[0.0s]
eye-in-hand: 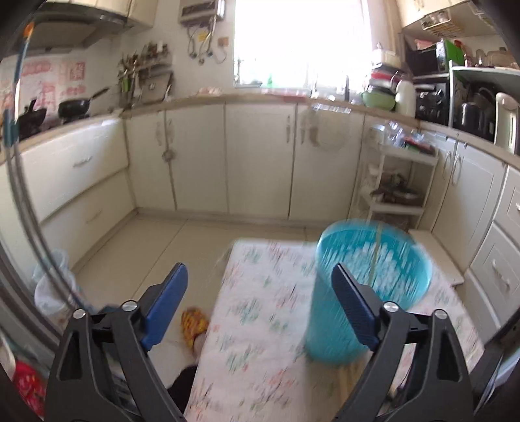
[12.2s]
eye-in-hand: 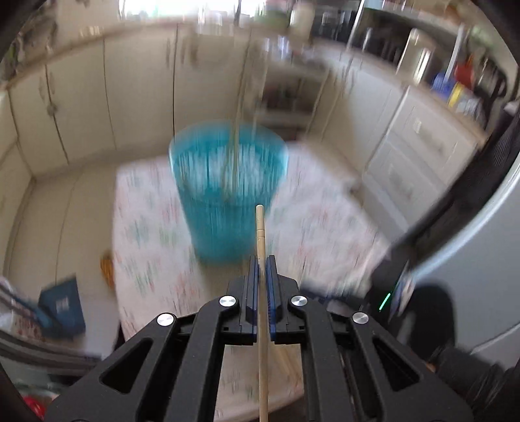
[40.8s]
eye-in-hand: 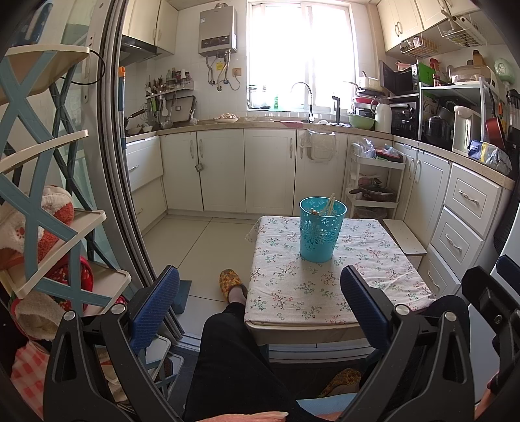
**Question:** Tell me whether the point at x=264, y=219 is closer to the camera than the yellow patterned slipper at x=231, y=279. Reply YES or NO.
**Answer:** YES

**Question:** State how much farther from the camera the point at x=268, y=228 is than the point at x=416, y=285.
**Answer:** 31.6 centimeters

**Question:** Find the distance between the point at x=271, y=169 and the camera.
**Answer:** 141.2 centimeters

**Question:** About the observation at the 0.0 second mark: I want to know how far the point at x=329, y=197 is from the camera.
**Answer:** 107.9 centimeters

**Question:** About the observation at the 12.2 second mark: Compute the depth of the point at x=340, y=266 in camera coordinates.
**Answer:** 33.2 centimeters

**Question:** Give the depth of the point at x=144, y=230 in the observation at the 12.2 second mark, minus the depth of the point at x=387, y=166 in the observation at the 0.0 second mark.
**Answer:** -57.1 centimeters

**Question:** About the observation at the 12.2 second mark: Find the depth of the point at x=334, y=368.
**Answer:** 4.0 centimeters

